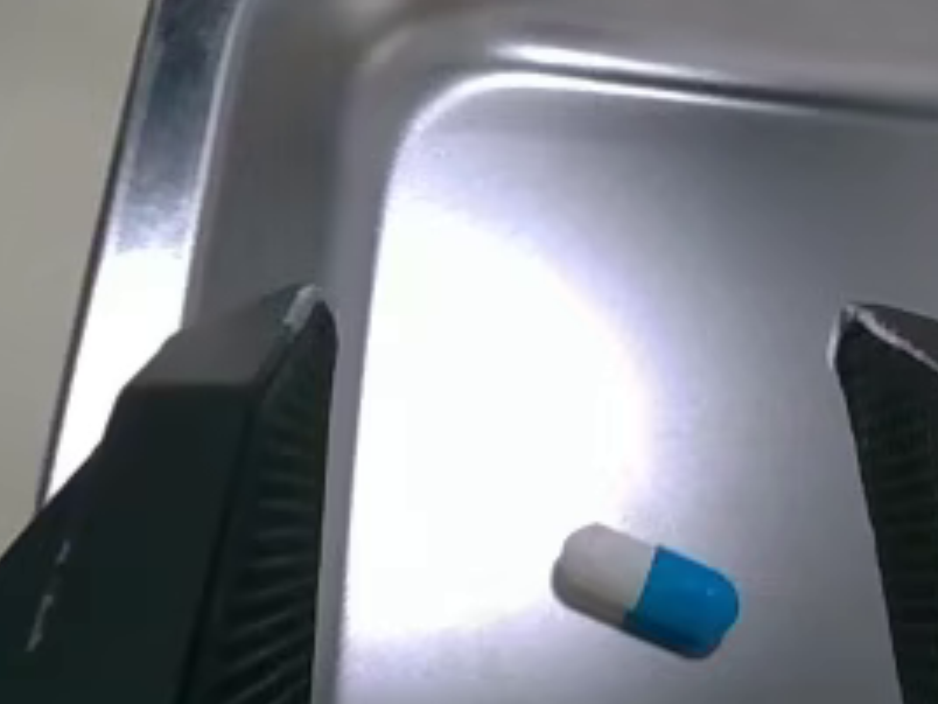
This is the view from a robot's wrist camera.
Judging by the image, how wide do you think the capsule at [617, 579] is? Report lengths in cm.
1.0 centimeters
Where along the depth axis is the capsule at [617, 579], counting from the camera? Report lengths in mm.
164 millimeters
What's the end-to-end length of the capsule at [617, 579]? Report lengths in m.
0.021 meters
